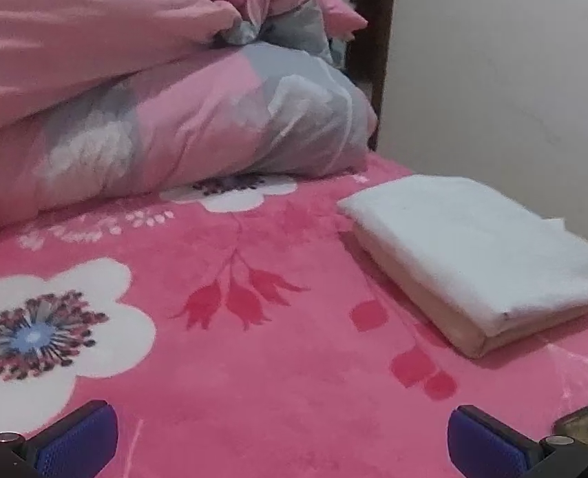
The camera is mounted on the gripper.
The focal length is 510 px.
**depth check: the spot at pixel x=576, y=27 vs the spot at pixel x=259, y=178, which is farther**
The spot at pixel x=576, y=27.

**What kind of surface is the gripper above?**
It is above a soft, bed-like surface with a pink floral cover.

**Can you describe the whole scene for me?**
A pink cover with large white flowers and red leaf shapes is spread out below the gripper, and a neatly folded white cloth lies on it to the right. Pink and grey bedding is piled up at the back left, and a plain pale wall is behind. The blue-padded tips of the gripper show at the bottom corners.

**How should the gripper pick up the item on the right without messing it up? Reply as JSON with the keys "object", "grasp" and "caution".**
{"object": "folded white cloth", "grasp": "pinch all the layers together at one folded edge and lift slowly", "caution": "keep it level so that it does not unfold"}

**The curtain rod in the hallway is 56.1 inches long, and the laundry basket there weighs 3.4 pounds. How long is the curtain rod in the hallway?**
The curtain rod in the hallway is 56.1 inches long.

